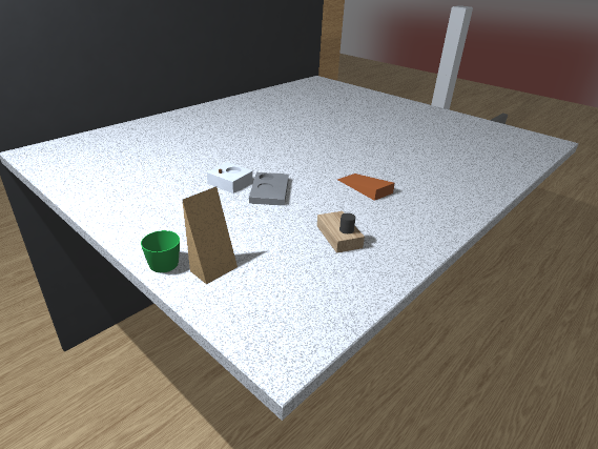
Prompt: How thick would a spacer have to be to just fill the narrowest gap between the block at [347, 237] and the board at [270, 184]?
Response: 10.2 cm

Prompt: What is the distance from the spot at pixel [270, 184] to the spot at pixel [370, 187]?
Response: 22.6 cm

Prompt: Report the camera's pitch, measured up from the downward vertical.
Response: 58°

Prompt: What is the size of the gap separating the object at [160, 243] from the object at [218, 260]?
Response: 2.1 cm

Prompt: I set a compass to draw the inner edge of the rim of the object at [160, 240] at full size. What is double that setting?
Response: 6.2 cm

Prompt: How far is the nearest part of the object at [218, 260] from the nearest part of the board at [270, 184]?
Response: 19.5 cm

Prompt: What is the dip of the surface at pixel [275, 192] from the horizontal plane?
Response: 2°

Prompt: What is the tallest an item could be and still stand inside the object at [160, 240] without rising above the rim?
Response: 4.5 cm

